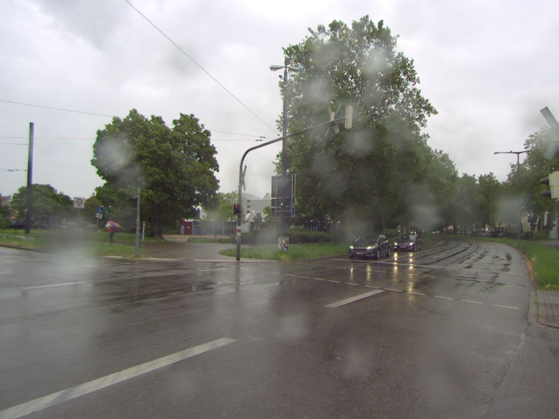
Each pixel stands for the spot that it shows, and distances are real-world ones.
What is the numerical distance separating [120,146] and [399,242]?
1050 inches

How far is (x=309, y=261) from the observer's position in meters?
22.1

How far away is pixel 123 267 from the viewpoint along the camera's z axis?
14.1 m

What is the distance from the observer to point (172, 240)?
1450 inches

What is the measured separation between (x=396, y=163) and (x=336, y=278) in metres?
20.9

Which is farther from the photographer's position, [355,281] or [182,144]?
[182,144]

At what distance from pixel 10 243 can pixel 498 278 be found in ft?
91.8

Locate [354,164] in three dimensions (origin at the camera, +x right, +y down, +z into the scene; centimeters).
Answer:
(676, -384, 3376)

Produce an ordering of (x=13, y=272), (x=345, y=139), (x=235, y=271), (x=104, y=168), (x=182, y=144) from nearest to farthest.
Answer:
(x=13, y=272) → (x=235, y=271) → (x=345, y=139) → (x=104, y=168) → (x=182, y=144)

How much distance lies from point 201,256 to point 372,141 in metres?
17.1

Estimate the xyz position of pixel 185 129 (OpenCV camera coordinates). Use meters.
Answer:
(-10.40, -8.55, 43.22)

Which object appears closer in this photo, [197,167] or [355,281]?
[355,281]

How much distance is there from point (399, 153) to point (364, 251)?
1192 centimetres

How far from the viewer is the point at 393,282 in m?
10.7

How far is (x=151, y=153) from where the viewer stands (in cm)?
4051

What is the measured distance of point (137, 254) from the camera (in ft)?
61.9

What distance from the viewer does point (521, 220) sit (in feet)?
22.5

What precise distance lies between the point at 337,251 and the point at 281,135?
34.8ft

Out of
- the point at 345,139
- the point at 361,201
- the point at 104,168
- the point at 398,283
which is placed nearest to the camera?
the point at 398,283

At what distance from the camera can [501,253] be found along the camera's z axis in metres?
7.02

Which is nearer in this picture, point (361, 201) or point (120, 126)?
point (120, 126)

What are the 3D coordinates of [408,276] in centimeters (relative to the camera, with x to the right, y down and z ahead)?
(439, 218, 1266)

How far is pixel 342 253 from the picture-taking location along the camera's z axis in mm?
25014
